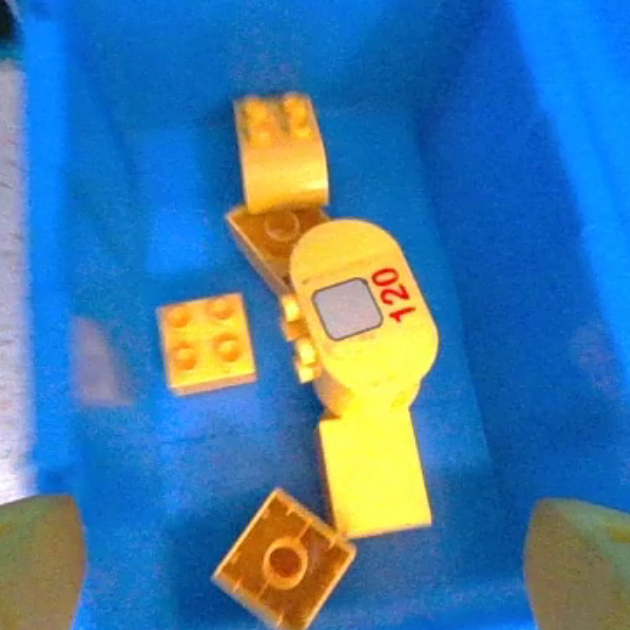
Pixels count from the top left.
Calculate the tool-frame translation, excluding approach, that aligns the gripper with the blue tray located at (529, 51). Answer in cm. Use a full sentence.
It's 6.4 centimeters right and 4.5 centimeters up in the gripper's frame.
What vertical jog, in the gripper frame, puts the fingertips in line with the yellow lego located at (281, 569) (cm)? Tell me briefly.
Move 10.0 centimeters down.
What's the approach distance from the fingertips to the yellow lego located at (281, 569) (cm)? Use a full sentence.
Counting only the direction the gripper points, the yellow lego located at (281, 569) is ahead of the jaw tips by 7.9 centimeters.
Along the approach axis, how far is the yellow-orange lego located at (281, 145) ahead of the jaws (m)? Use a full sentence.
The forward distance from the fingertips along the tool axis to the yellow-orange lego located at (281, 145) is 0.190 meters.
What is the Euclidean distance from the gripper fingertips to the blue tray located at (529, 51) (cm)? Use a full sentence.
Right now, the blue tray located at (529, 51) is 15.7 centimeters from the gripper tips.
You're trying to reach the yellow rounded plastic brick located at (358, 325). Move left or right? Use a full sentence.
Relative to the end effector, the yellow rounded plastic brick located at (358, 325) falls on the right.
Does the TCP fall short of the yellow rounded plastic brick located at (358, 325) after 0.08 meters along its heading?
yes
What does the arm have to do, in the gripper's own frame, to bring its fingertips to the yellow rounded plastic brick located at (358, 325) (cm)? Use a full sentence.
It's 1.7 centimeters right, 3.4 centimeters down and 11.6 centimeters forward in the gripper's frame.
